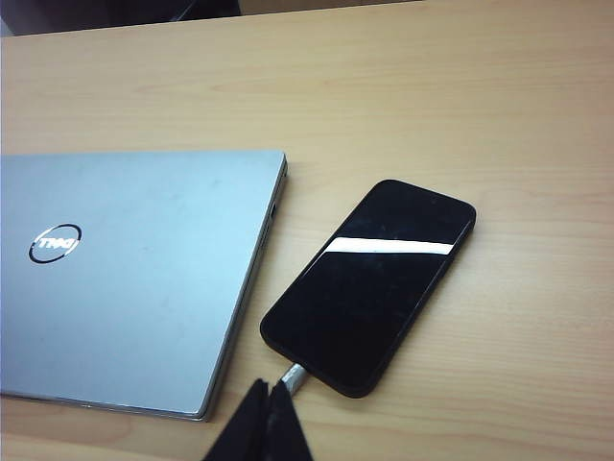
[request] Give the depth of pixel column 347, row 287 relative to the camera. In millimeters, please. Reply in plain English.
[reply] Looking through the camera, pixel column 347, row 287 is about 282 millimeters away.
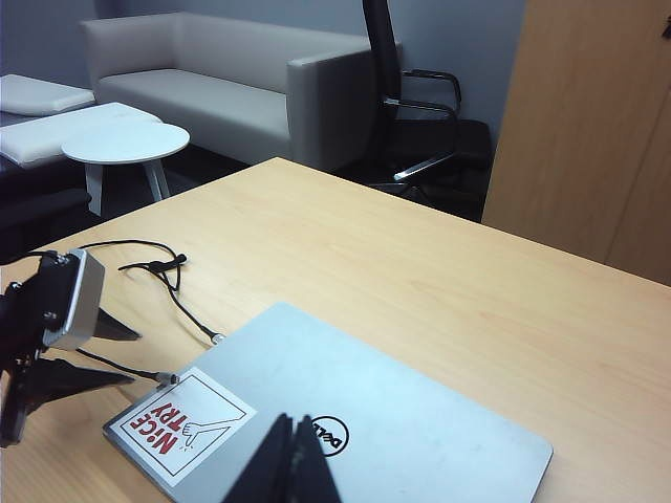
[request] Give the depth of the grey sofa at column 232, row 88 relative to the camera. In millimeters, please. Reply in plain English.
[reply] Looking through the camera, the grey sofa at column 232, row 88 is about 2922 millimeters away.
